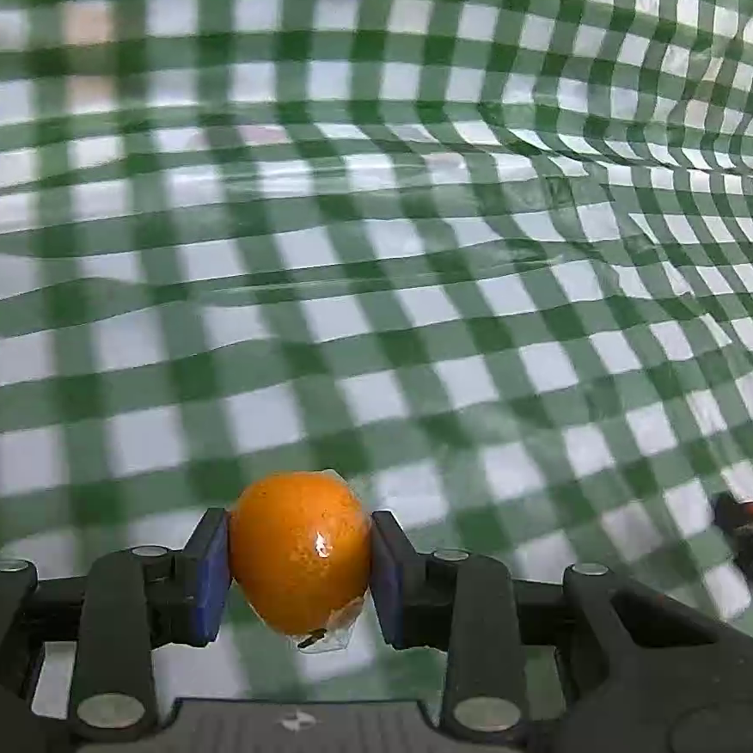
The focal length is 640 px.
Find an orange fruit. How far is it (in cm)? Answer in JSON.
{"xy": [299, 527], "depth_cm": 13.0}
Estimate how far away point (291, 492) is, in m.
0.137
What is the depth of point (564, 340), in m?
0.390
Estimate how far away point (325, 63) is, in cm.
45.7
